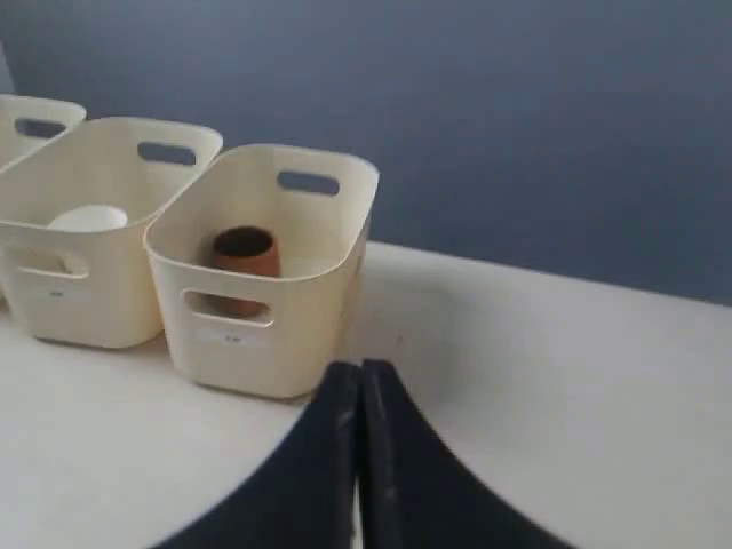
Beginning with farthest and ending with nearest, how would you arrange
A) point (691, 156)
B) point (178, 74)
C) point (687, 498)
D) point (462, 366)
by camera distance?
point (178, 74) > point (691, 156) > point (462, 366) > point (687, 498)

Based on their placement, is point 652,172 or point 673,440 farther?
point 652,172

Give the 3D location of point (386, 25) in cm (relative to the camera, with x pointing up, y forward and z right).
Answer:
(34.8, 87.5, 3.3)

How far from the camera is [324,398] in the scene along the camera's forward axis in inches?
3.84

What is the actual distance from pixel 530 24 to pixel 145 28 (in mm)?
632

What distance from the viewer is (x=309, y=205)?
0.67m

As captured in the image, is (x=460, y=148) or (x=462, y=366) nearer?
(x=462, y=366)

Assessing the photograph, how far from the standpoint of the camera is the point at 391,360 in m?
0.57

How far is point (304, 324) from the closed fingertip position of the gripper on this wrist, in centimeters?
34.4

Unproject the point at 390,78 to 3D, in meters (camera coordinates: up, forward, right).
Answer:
(0.280, 0.917, 0.042)

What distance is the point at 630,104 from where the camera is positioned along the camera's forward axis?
863mm

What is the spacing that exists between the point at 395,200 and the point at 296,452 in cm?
96.7

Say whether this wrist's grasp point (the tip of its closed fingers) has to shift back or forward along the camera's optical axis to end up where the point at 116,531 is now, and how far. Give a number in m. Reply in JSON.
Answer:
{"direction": "forward", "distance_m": 0.292}

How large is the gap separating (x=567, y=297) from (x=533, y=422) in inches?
8.23

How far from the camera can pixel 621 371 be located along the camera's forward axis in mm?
585

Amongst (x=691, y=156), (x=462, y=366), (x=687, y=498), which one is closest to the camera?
(x=687, y=498)

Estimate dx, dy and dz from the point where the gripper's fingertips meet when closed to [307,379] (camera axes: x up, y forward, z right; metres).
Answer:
(-0.083, 0.384, -0.051)

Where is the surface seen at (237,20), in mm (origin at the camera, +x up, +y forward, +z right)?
(376, 925, -207)

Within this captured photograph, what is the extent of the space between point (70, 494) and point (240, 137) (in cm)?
72.3

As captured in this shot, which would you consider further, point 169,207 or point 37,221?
point 37,221

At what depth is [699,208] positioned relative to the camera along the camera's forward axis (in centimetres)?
92.9

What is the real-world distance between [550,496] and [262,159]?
0.45 meters

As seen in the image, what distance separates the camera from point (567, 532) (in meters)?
0.43

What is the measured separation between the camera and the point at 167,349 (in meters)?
0.57

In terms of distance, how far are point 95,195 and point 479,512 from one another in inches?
27.89

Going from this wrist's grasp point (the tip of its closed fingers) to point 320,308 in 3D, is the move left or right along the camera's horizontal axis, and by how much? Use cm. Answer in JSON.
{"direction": "left", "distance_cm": 3.5}

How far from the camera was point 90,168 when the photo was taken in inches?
26.24
